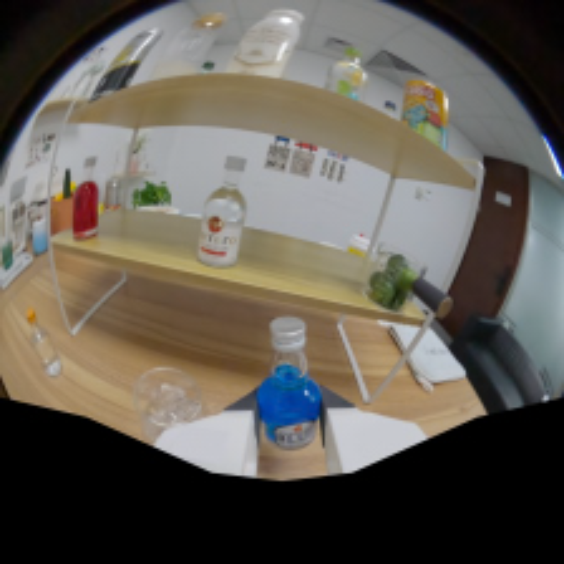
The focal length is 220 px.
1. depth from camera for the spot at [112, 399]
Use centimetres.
approximately 17.3 cm
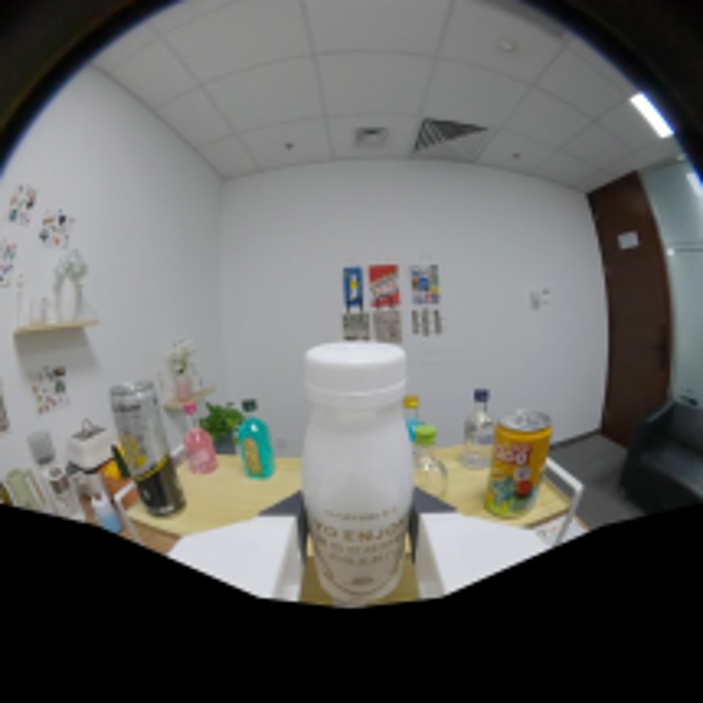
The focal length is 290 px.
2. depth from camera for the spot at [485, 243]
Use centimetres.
approximately 194.7 cm
